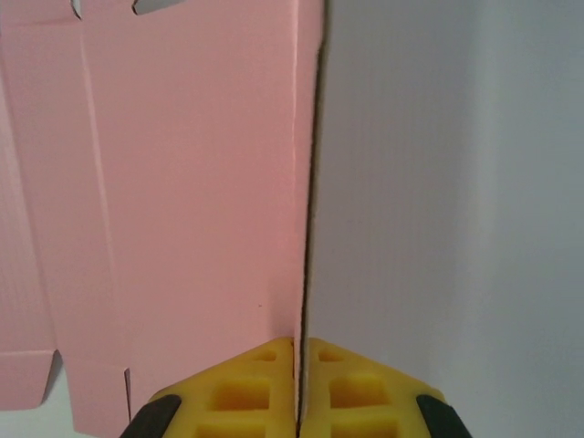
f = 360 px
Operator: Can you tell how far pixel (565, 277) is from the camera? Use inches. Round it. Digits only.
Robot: 8
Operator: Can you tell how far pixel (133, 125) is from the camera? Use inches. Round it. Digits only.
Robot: 6
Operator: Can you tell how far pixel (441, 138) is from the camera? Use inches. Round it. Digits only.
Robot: 7
